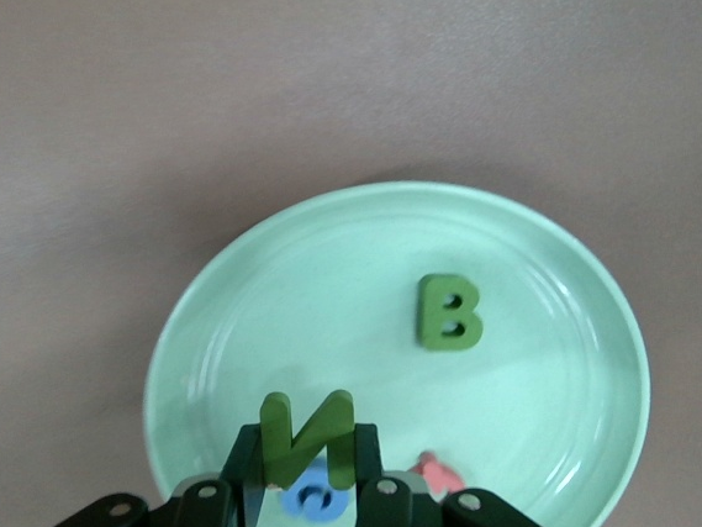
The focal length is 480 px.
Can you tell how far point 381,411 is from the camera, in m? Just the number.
0.210
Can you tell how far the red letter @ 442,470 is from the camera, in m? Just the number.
0.213
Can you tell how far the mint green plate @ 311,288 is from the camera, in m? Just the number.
0.194
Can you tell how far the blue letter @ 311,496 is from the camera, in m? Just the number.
0.214
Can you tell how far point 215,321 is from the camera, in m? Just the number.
0.189
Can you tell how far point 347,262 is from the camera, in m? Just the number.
0.191
